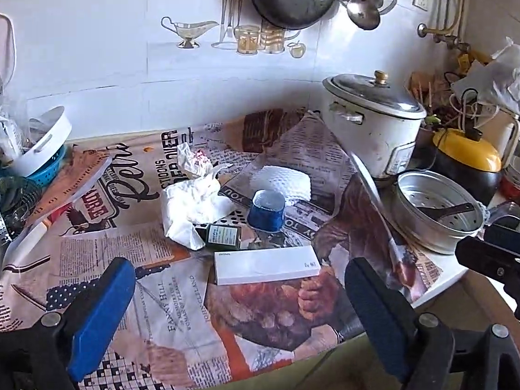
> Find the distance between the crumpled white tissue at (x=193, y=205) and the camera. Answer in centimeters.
Approx. 46.0 cm
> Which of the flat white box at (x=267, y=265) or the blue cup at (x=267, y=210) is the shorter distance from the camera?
The flat white box
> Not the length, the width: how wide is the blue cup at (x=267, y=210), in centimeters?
Approx. 6.0 cm
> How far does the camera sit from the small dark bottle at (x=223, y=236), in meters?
Approx. 0.423 m
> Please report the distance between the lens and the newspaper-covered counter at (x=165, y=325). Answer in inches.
Approx. 12.9 in
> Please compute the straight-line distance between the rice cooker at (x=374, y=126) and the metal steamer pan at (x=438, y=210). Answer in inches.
Approx. 9.5 in
